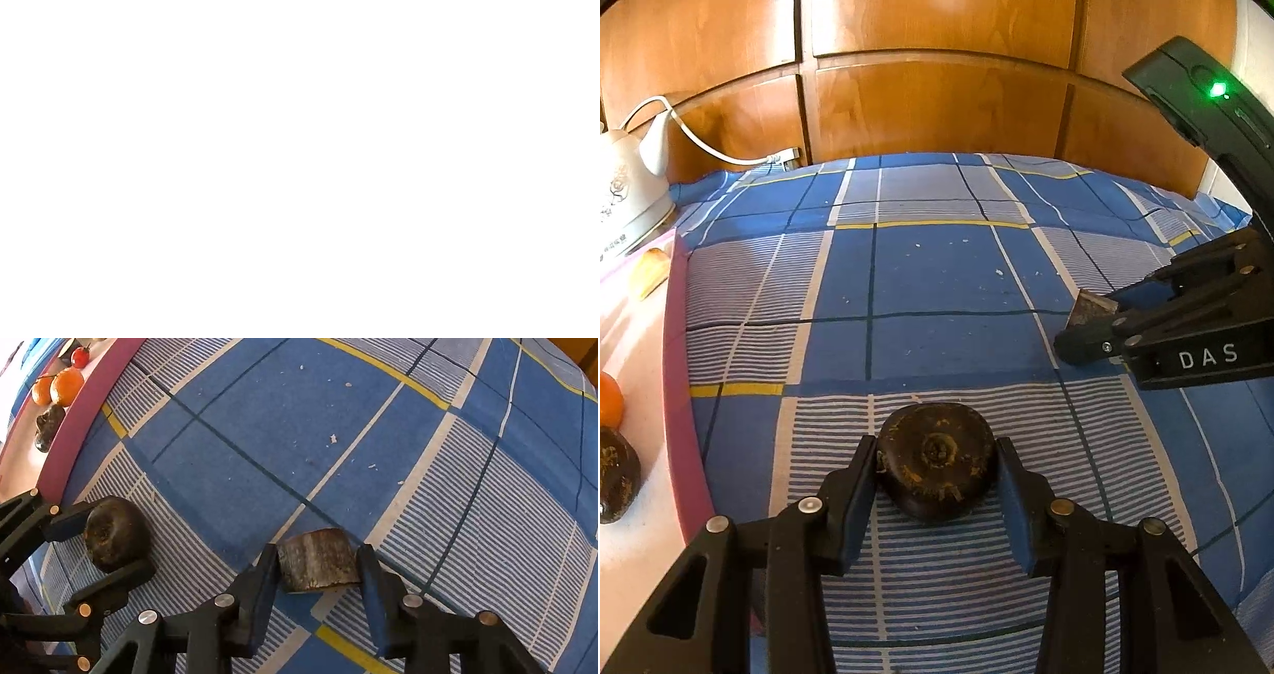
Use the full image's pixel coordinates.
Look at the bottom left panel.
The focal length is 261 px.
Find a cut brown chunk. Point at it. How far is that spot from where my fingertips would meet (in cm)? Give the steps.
Where the fingertips would meet: at (320, 553), depth ≈ 12.9 cm
Cut brown chunk: at (318, 560), depth ≈ 9.9 cm
Forward = object depth − fingertip depth = 9.9 − 12.9 = -3.0 cm
Right of the fingertips ≈ -0.1 cm
Down from the fingertips ≈ -0.5 cm
Total distance = √(forward² + right² + down²) = √((-3.0)² + (-0.1)² + (-0.5)²) = 3.0 cm
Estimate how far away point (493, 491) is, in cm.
13.6
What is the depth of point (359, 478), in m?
0.141
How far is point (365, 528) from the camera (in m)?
0.131
